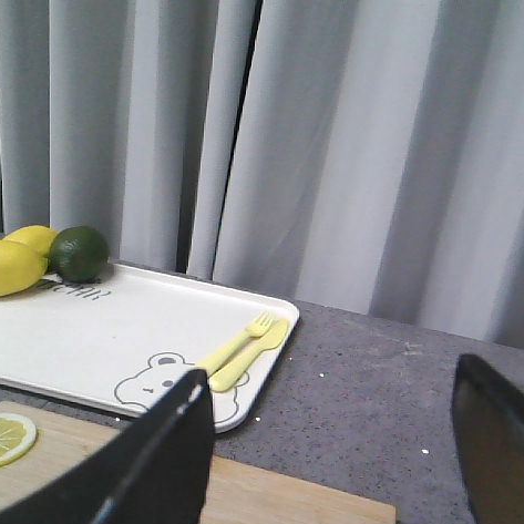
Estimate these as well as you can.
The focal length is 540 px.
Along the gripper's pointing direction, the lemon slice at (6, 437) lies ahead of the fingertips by 9 in.
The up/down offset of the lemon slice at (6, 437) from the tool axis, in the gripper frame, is 8 in down.
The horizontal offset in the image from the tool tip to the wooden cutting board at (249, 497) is 2 in to the left.
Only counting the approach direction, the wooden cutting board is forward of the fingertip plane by 8 in.
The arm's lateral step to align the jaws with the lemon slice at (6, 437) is 9 in to the left.
